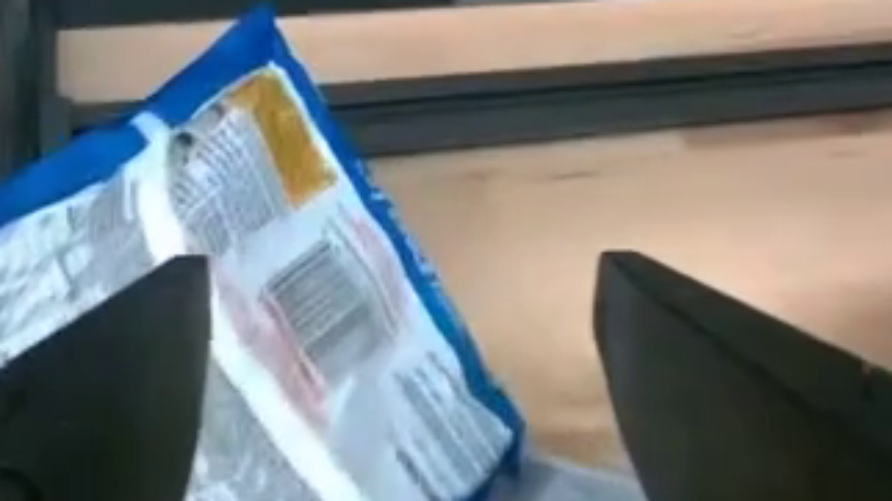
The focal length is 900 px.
lateral delta fingertips to the packet at (358, 416)
Use centimetres. Return JSON. Positive means right.
Answer: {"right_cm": -0.4}
Quick one: in the hand's frame, is the packet at (358, 416) up or down from the tool line, and how far, in centimetres? Return JSON. Count down as positive.
Answer: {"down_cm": 9.8}
Question for the scene: gripper goes 20 centimeters ahead in its facing direction — is the packet at (358, 416) still beyond it? Return JSON.
Answer: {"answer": false}
